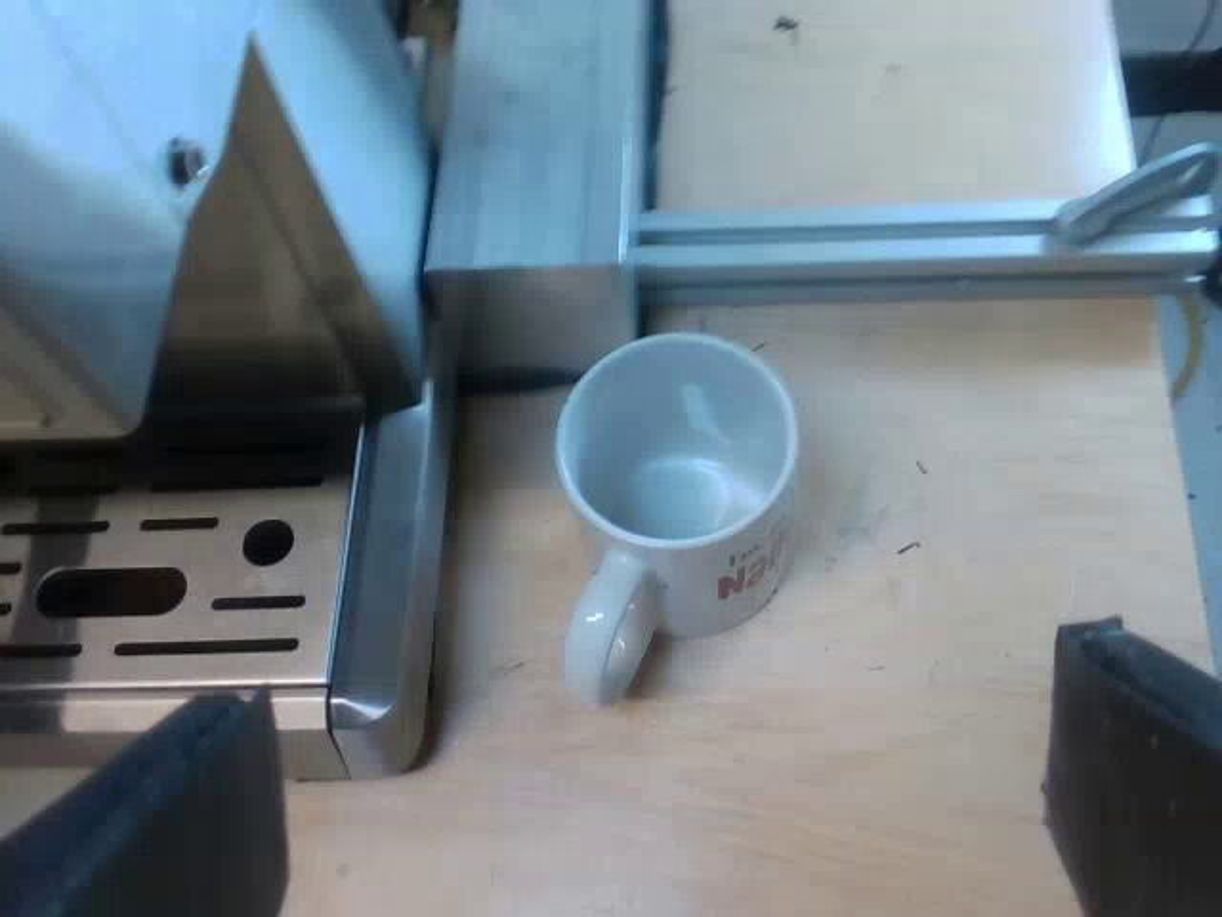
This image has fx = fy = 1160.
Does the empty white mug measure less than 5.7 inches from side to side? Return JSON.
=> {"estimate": true}
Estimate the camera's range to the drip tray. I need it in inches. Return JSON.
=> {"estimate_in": 16.5}
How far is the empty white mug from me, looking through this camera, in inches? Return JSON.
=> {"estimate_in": 18.2}
